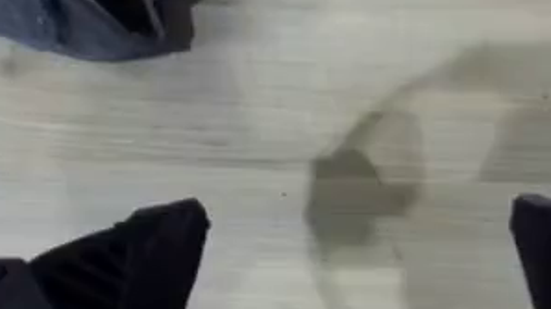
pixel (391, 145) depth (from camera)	37.0 cm
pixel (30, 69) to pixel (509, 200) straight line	28.4 cm
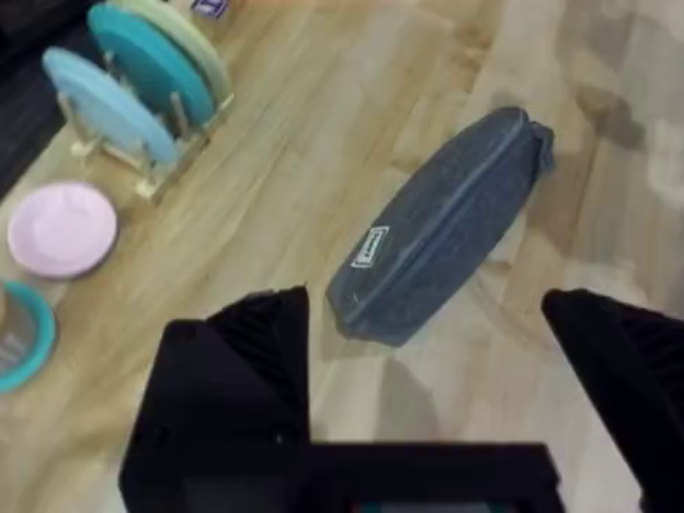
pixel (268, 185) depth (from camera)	45.2 cm
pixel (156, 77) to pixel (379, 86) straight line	22.3 cm
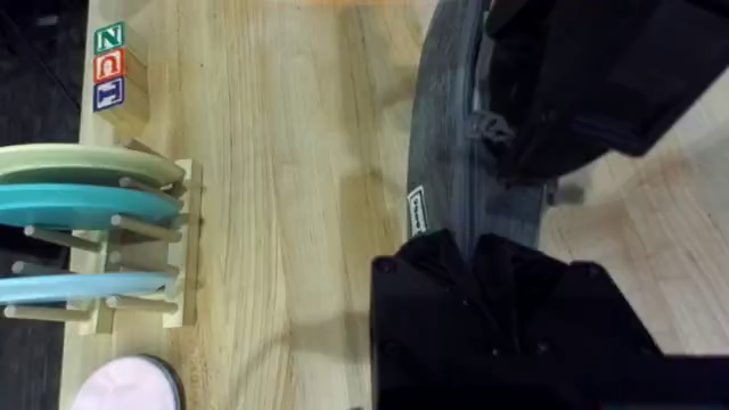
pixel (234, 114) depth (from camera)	34.5 cm
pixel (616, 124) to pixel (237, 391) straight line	26.3 cm
